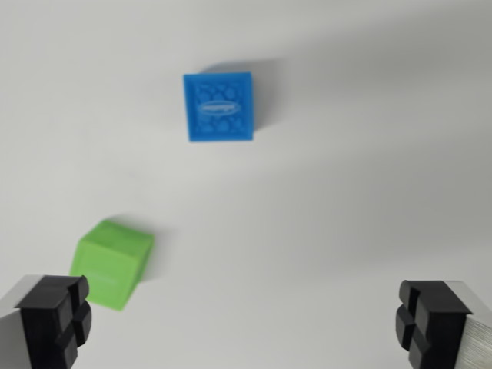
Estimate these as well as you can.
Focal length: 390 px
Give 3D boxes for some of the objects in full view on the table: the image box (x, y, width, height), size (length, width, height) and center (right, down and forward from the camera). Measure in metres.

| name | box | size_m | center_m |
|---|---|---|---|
| green block | [70, 221, 84, 89] | [0.058, 0.058, 0.052] | [-0.125, 0.075, 0.376] |

